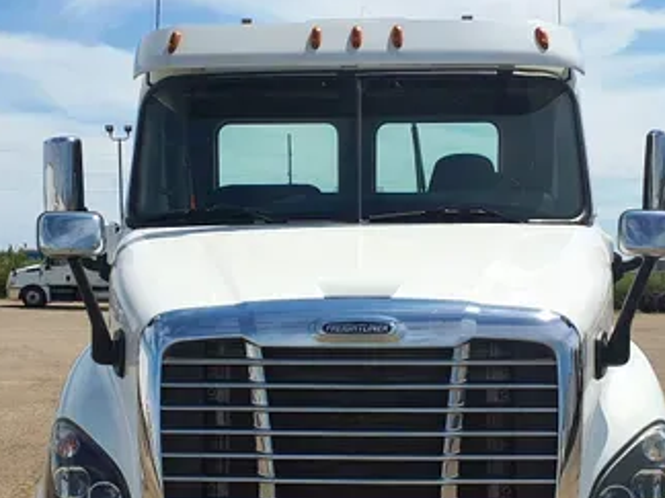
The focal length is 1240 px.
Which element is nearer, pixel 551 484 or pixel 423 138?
pixel 551 484

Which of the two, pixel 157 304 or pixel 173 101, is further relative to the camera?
pixel 173 101

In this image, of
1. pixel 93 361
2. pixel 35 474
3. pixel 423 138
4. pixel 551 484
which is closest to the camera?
pixel 551 484

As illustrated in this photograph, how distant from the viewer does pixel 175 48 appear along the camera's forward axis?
5.31m

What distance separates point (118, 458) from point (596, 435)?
1.44 meters

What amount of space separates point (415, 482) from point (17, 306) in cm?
4177

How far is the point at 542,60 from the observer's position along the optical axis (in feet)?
17.1

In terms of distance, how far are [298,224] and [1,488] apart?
4839mm

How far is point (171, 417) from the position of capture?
11.8 feet

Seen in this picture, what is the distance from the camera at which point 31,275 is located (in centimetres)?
4346

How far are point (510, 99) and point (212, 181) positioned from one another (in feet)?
4.25

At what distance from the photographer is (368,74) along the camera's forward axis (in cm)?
527

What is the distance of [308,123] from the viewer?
5233 mm

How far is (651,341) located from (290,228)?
905 inches

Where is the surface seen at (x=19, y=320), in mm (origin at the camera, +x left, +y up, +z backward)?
(8279, -1900, -32679)

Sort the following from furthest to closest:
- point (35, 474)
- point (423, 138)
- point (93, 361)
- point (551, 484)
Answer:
point (35, 474)
point (423, 138)
point (93, 361)
point (551, 484)

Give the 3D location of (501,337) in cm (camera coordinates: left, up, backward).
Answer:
(-49, -25, -355)

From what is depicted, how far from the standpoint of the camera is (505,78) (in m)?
5.28

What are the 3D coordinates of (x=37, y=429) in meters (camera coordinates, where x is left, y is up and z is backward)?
(2.79, -1.71, -11.65)

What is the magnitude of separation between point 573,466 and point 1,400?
36.9ft

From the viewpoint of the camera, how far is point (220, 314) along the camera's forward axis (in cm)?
361

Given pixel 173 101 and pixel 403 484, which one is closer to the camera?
pixel 403 484

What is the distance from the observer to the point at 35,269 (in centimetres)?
4369
